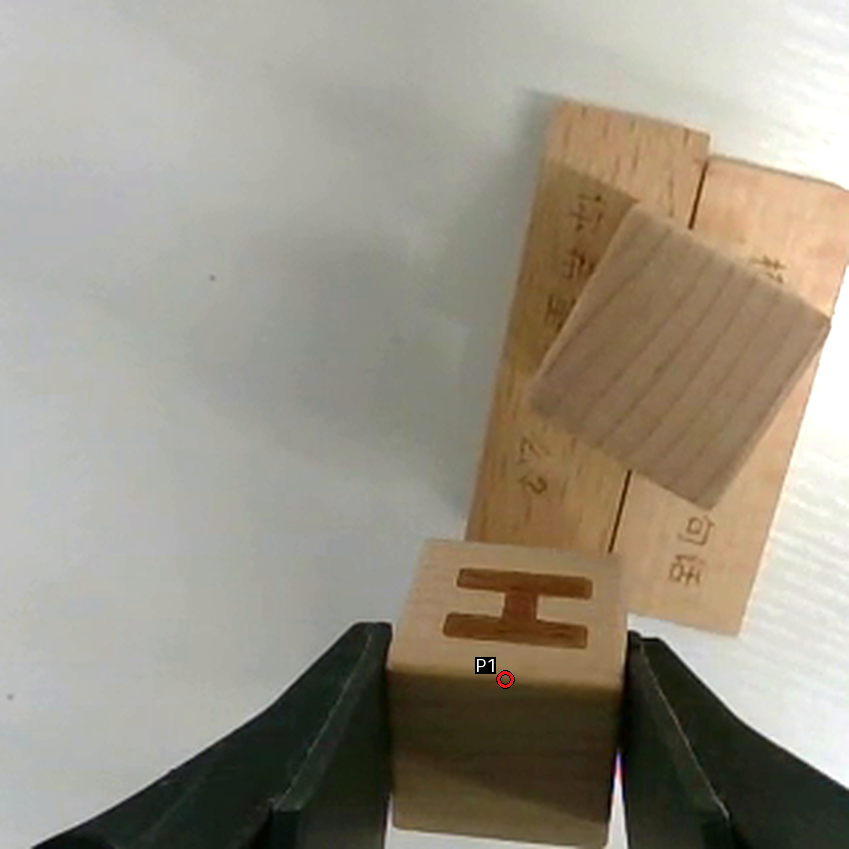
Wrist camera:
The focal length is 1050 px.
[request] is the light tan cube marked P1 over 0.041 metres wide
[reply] no
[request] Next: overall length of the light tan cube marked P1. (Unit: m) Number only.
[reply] 0.039
